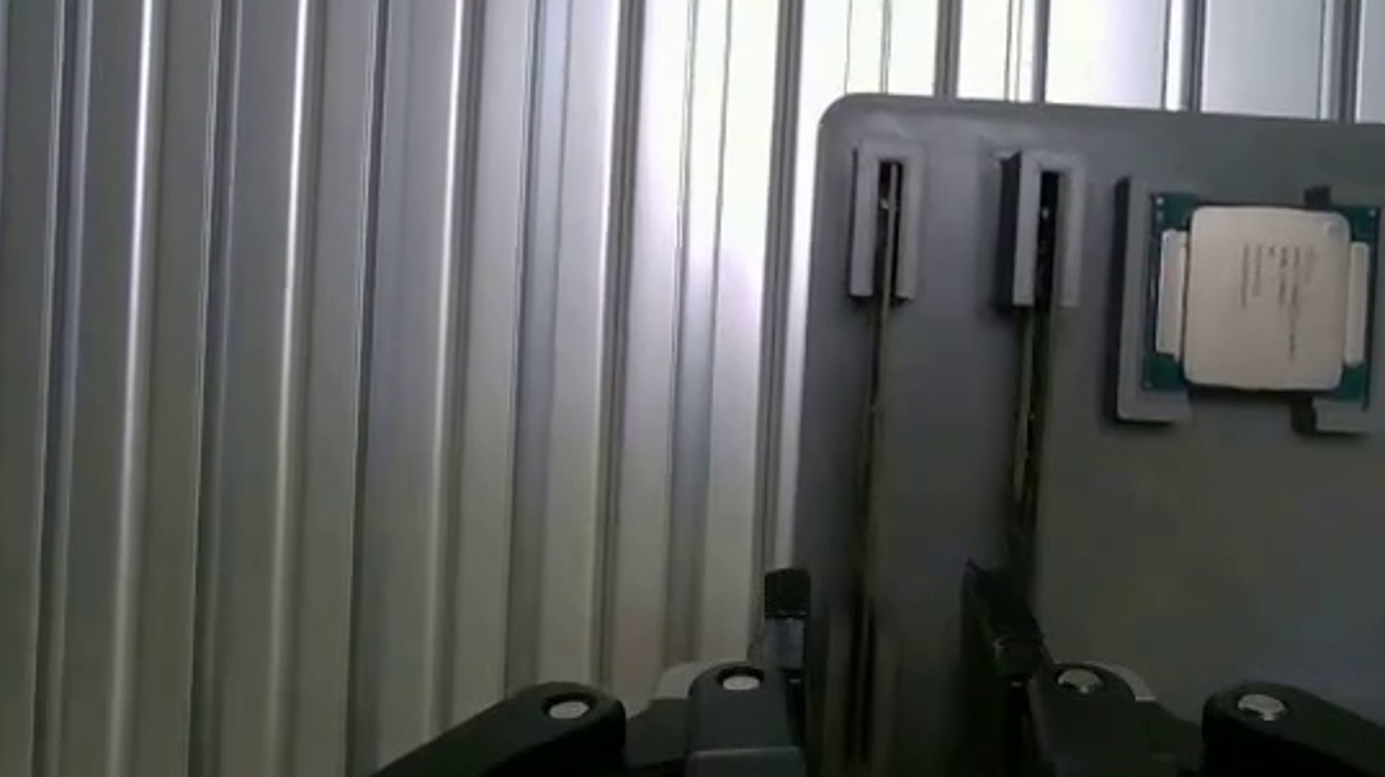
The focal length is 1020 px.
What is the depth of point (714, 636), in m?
0.255
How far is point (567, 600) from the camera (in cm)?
25.6
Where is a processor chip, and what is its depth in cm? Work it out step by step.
Position in the image: (1265, 268)
Endpoints: (1261, 390), (1268, 210)
Size in the image = sqrt((1268 - 1261)**2 + (390 - 210)**2) = 180 px
Real size ~ 4.2 cm
Depth = focal length * real size / size in the image = 1020 * 4.2 / 180 = 23.8 cm
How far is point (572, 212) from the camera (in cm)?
25.6
